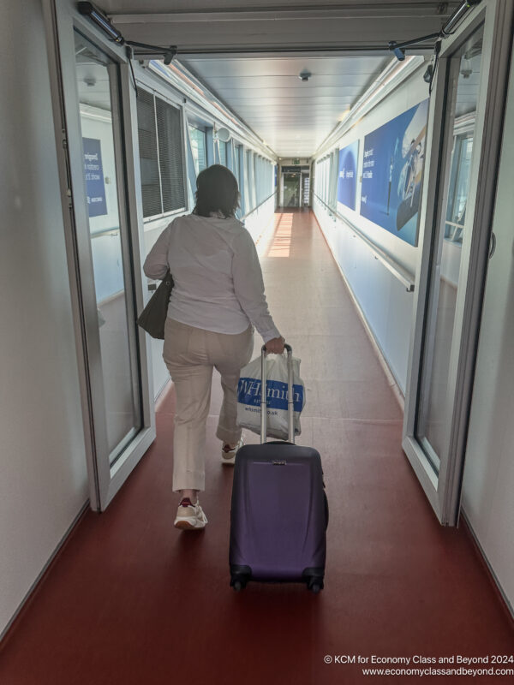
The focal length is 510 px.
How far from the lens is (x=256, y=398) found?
230 cm

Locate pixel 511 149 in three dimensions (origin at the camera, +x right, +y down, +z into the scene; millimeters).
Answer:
(1034, -787, 2082)

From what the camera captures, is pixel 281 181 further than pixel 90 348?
Yes

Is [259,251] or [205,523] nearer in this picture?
[205,523]

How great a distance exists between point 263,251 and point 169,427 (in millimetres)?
9052

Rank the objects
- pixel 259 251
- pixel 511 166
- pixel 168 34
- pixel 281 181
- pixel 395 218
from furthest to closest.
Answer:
pixel 281 181 → pixel 259 251 → pixel 395 218 → pixel 168 34 → pixel 511 166

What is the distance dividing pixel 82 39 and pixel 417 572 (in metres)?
2.79

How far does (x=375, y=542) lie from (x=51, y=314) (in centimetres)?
182

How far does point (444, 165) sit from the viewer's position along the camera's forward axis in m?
2.74

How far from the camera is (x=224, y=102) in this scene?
6.16 meters

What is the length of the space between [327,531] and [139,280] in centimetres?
174

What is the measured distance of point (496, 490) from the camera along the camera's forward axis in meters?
2.18

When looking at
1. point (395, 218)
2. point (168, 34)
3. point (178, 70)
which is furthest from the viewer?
point (395, 218)

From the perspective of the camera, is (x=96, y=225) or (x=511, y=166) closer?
(x=511, y=166)

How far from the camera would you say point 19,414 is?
1941 millimetres

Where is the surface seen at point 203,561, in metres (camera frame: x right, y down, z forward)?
(-0.24, 0.99, 2.30)

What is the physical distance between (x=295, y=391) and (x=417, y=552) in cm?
95

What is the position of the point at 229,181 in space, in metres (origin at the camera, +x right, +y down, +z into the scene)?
(-0.12, -0.71, 2.27)

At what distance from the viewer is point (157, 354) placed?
13.6 ft

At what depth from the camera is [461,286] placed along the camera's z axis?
221 centimetres

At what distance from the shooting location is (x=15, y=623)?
6.37 feet

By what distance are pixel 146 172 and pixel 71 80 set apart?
1.66 metres

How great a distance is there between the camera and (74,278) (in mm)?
2203
